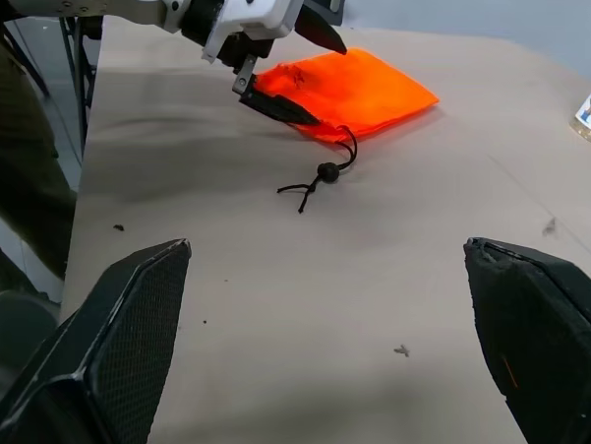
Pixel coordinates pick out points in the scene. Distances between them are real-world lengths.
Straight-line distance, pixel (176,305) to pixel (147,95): 34.6 cm.
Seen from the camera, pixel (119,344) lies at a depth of 6.3 cm.
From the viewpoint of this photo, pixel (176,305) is 9.2 cm away.
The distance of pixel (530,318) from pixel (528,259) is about 1.3 cm.
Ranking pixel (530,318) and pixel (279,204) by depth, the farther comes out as pixel (279,204).
